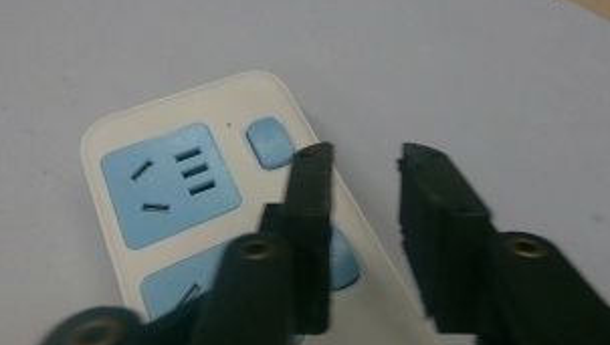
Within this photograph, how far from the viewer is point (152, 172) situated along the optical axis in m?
0.136

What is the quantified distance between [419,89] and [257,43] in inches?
3.06

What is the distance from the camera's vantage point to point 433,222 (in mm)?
80

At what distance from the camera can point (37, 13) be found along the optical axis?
0.671 ft

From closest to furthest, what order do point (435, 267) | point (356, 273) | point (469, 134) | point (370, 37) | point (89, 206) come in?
point (435, 267) → point (356, 273) → point (89, 206) → point (469, 134) → point (370, 37)

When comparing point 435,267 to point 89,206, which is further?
point 89,206

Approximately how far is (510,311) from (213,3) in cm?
20.0

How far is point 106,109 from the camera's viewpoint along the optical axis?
0.181 metres

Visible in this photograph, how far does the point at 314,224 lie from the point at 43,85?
15.9cm

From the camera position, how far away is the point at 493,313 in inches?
2.60

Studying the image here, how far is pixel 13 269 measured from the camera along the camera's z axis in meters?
0.148

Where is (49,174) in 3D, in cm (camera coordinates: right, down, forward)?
(-9.3, 0.1, 16.6)

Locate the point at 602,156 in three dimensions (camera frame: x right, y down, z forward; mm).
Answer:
(130, -7, 184)

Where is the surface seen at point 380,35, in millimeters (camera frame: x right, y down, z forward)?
(37, -67, 211)

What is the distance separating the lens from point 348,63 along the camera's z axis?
20.1 cm

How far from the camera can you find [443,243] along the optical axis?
78 millimetres

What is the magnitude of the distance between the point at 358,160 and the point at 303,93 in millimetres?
40

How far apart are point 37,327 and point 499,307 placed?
137mm

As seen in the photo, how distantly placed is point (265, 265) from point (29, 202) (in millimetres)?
128

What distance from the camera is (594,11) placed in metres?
0.255

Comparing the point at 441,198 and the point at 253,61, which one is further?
the point at 253,61

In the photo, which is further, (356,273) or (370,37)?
(370,37)

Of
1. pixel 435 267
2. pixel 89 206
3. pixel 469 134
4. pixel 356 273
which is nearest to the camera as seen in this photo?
pixel 435 267
